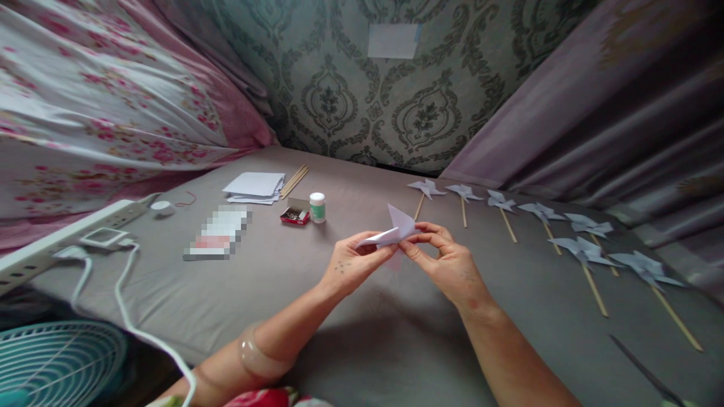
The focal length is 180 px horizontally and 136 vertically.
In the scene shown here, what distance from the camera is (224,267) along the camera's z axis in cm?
30.8

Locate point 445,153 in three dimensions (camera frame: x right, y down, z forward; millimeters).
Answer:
(336, -271, 680)

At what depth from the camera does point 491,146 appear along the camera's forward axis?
52.9 cm

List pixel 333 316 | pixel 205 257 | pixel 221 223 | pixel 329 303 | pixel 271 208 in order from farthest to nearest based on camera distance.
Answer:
1. pixel 271 208
2. pixel 221 223
3. pixel 205 257
4. pixel 333 316
5. pixel 329 303

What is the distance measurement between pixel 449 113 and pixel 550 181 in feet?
1.416

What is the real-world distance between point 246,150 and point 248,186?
31.4 cm

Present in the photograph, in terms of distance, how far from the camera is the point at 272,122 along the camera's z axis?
31.48 inches

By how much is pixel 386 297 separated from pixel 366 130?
715 mm

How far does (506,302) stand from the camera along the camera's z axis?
0.314 m

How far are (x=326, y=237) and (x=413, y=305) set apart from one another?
222 millimetres

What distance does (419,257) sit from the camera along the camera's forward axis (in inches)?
8.83

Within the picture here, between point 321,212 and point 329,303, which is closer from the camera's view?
point 329,303

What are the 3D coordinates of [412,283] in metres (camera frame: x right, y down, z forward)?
(0.100, 0.179, 0.322)

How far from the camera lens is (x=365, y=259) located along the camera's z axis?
21.7cm

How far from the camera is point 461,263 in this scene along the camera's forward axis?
0.693 ft

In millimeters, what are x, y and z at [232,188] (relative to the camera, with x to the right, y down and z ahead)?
(-301, -64, 441)

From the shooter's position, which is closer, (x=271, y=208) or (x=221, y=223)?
(x=221, y=223)

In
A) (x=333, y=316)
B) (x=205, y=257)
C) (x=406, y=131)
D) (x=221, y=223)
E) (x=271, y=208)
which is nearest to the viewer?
(x=333, y=316)

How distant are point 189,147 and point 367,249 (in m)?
0.572

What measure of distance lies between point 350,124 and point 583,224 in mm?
846

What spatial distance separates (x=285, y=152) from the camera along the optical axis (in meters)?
0.712

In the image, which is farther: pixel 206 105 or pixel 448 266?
pixel 206 105

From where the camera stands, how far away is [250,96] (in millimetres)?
564
